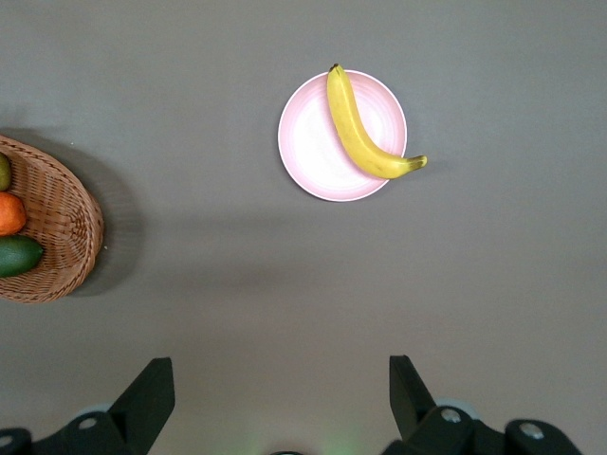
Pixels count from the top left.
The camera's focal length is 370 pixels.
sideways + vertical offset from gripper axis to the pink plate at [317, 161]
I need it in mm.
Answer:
Right: 33 millimetres and up: 117 millimetres.
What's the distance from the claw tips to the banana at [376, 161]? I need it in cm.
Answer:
42.2 centimetres.
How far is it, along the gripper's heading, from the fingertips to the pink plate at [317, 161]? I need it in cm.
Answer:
43.0 centimetres.
